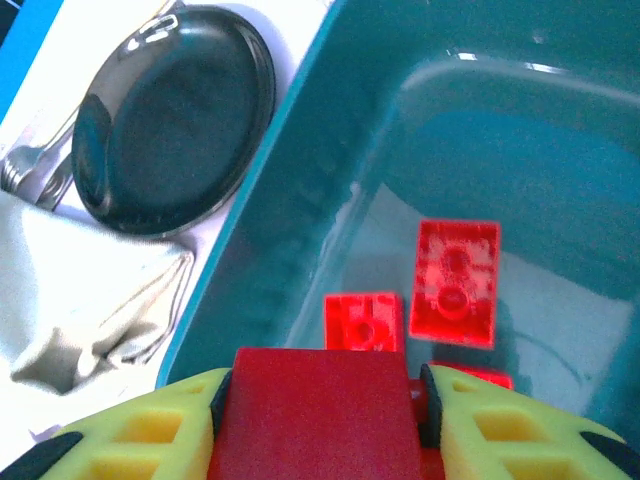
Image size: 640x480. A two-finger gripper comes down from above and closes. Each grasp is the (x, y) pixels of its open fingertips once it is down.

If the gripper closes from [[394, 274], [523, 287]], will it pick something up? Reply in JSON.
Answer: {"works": true}

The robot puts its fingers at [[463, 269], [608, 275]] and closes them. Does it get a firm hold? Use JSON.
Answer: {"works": false, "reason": "finger_hits_object"}

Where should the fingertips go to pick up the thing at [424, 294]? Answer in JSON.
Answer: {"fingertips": [[393, 278], [523, 289]]}

